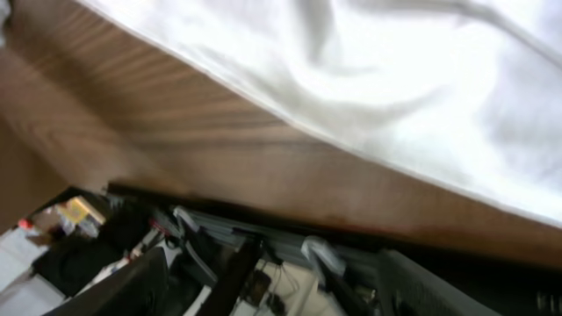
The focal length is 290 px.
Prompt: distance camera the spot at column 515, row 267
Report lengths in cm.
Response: The spot at column 515, row 267 appears at a camera distance of 16.5 cm.

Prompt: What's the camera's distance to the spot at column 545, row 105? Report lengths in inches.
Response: The camera sees the spot at column 545, row 105 at a depth of 4.1 in.

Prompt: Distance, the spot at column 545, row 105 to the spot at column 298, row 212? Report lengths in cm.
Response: The spot at column 298, row 212 lies at a distance from the spot at column 545, row 105 of about 18.5 cm.

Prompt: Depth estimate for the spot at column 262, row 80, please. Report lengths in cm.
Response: From where the picture was taken, the spot at column 262, row 80 is about 16.5 cm away.

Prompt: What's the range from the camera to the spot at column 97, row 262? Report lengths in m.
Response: From where the picture was taken, the spot at column 97, row 262 is about 0.369 m away.

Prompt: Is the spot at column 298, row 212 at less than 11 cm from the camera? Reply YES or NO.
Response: NO

